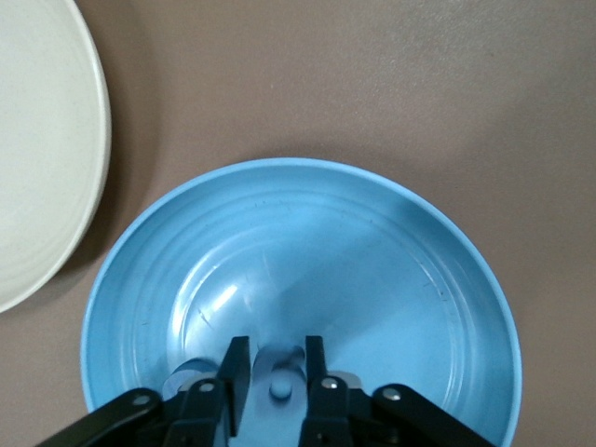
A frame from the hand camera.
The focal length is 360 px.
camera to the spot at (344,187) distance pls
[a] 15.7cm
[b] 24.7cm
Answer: a
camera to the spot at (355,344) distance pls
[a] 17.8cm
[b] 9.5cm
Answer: a
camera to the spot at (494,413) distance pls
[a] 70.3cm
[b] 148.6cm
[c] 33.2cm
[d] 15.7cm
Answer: d
